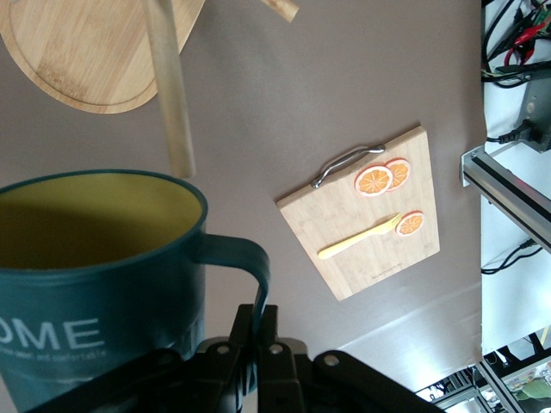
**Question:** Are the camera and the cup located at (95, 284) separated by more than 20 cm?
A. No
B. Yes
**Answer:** A. No

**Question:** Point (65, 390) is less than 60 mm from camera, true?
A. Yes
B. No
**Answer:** B. No

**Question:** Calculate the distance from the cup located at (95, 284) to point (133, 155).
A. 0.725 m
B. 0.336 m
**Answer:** B. 0.336 m

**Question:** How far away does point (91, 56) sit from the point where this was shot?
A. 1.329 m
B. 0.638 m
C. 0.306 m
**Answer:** C. 0.306 m

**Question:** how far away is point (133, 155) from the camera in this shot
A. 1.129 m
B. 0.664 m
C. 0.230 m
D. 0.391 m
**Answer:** D. 0.391 m

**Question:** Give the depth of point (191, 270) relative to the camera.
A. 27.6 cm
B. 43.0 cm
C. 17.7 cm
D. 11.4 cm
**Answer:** D. 11.4 cm

